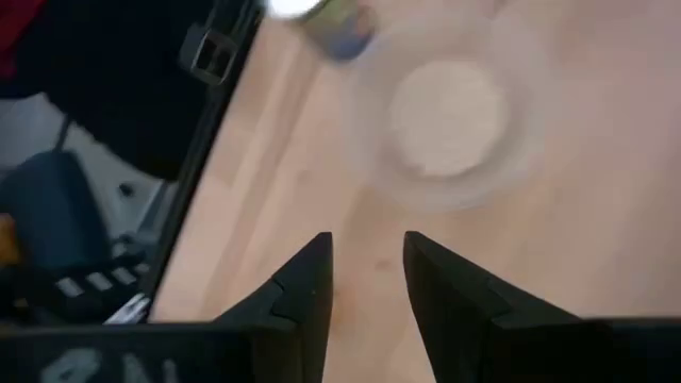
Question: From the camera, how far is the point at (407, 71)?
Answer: Approx. 0.302 m

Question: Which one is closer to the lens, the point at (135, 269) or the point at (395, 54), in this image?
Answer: The point at (395, 54)

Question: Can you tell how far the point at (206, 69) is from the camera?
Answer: Approx. 0.355 m

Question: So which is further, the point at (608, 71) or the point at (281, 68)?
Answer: The point at (281, 68)

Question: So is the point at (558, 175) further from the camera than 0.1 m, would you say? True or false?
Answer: True

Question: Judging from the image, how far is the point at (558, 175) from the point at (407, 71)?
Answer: Approx. 0.150 m

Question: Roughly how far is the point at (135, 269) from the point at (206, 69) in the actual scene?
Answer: Approx. 0.457 m

